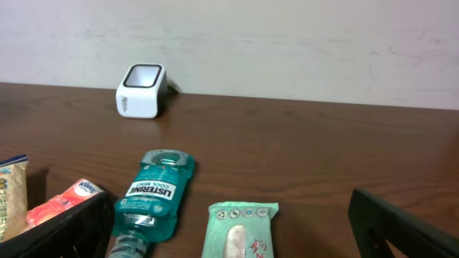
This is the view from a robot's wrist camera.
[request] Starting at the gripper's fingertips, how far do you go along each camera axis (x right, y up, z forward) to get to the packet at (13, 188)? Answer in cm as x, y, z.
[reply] (-25.4, -3.7, 17.9)
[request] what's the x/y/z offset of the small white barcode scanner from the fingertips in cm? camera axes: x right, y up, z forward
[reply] (-17.4, 11.4, 38.2)
